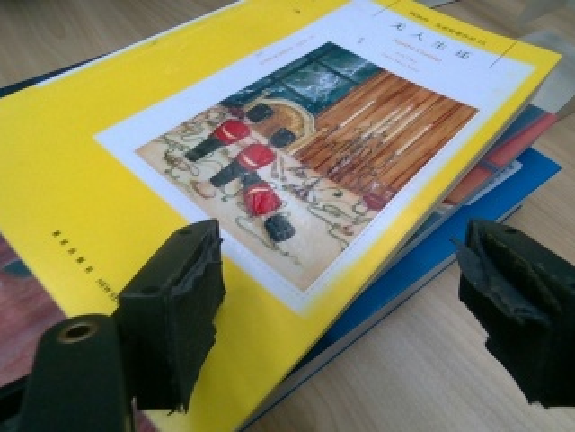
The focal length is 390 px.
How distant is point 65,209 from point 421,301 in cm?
15.0

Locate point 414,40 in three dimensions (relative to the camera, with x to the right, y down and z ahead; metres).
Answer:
(0.062, -0.086, 0.187)

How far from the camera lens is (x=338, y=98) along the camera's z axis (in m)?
0.161

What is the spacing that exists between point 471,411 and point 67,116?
195mm

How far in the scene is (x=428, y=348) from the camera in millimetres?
169

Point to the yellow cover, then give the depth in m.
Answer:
(225, 135), 0.145 m

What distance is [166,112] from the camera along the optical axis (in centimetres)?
15.0

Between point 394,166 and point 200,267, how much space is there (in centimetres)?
8.5

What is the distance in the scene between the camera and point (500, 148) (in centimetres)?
16.8

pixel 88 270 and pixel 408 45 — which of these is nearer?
pixel 88 270

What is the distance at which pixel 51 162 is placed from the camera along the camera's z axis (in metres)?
0.132

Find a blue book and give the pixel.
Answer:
(468, 216)

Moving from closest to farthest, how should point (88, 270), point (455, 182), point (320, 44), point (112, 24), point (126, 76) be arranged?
point (88, 270) → point (455, 182) → point (126, 76) → point (320, 44) → point (112, 24)

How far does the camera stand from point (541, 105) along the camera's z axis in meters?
0.273

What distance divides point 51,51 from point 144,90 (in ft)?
0.541

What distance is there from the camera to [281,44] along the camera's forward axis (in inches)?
7.19

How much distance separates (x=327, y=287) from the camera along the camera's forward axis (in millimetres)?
109

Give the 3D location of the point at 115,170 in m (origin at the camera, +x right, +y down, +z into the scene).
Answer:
(-0.057, -0.015, 0.132)

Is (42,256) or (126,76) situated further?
(126,76)
